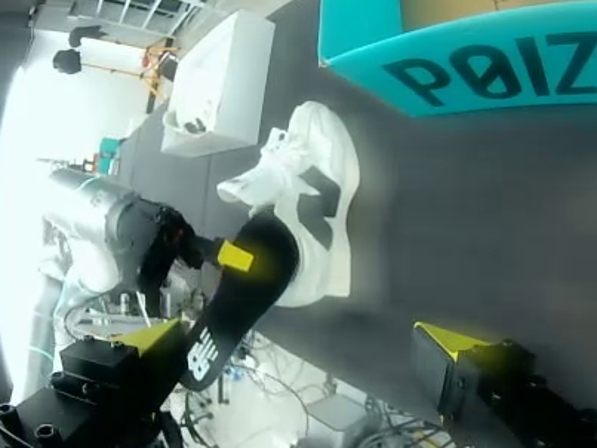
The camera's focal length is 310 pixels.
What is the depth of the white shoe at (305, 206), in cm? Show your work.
Real span ≈ 23.7 cm
Opposite edges: (269, 137), (350, 290)
Span in the image = √((350 − 269)² + (290 − 137)²) = 173 px
Distance from the camera = focal length × real span / span in the image = 310 × 23.7 / 173 = 42.5 cm
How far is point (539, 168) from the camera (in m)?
0.241
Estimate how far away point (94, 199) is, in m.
0.373
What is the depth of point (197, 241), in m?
0.375
